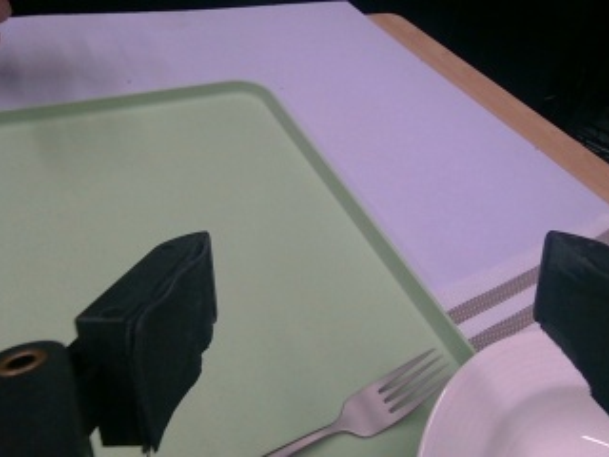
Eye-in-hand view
Of the spot at column 240, row 334 and the spot at column 147, row 402, the camera is farther from the spot at column 240, row 334.
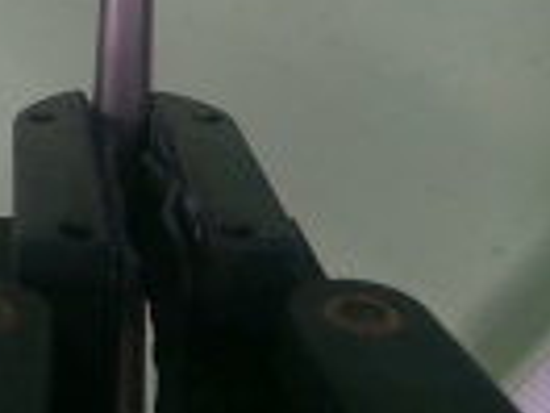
Of the spot at column 306, row 77 and the spot at column 168, row 148, the camera is farther from the spot at column 306, row 77.
